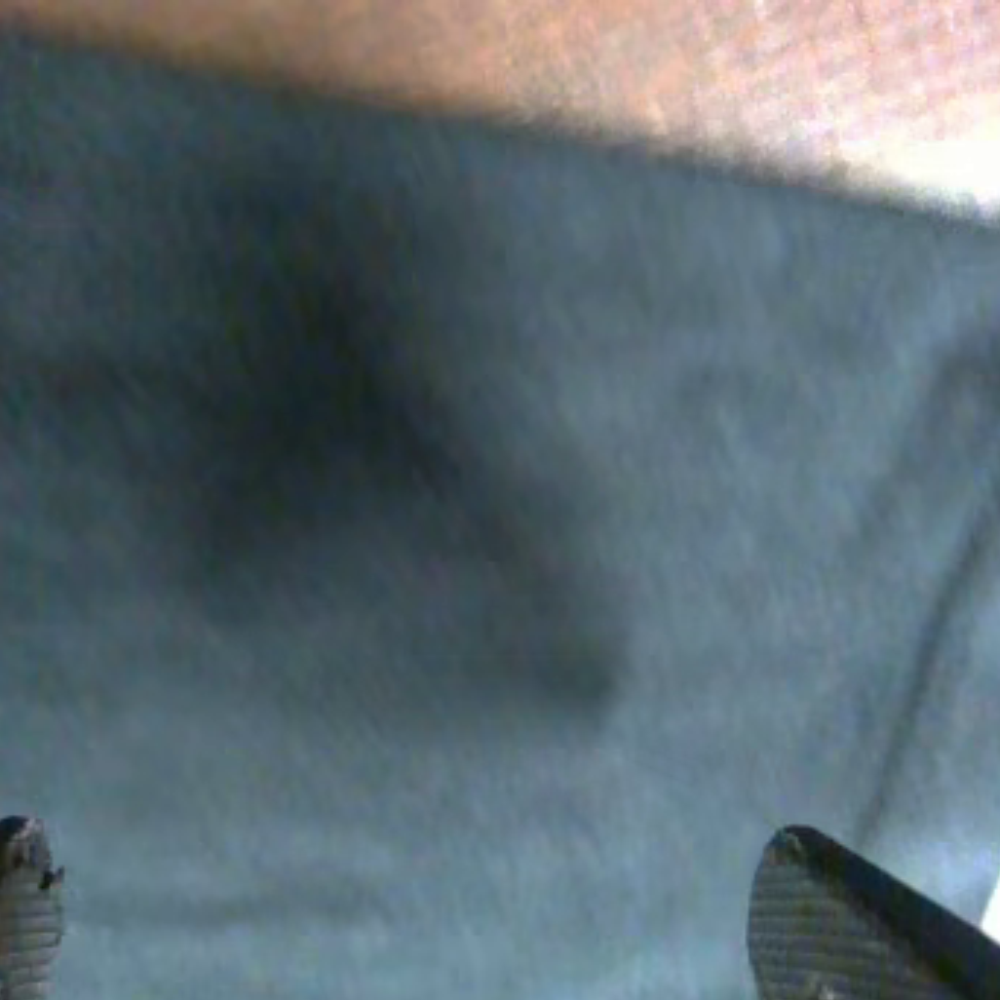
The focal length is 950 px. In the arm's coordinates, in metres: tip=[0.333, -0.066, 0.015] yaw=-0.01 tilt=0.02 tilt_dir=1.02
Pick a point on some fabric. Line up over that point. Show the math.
Fabric: at (416, 513)
Spot straight below the gripper: (401, 726)
Gap right in the image ≈ 0.002 m
Gap up in the image ≈ 0.029 m
Image right, in the arm's axes = (cos(yaw), sin(yaw)) = (cos(-0.01), sin(-0.01)) = (1.000, -0.010)
Image up, in the arm's axes = (-sin(yaw), cos(yaw)) = (0.010, 1.000)
Move = gap right × image right + gap up × image up = 0.002 × (1.000, -0.010) + 0.029 × (0.010, 1.000) = (0.002, 0.029) m
New position = tip + move = (0.333, -0.066) + (0.002, 0.029) = (0.335, -0.037) m
Length of the move = √(0.002² + 0.029²) = 0.029 m
Lined up before the move (within 0.02 m)? 0.029 ≥ 0.02, so no
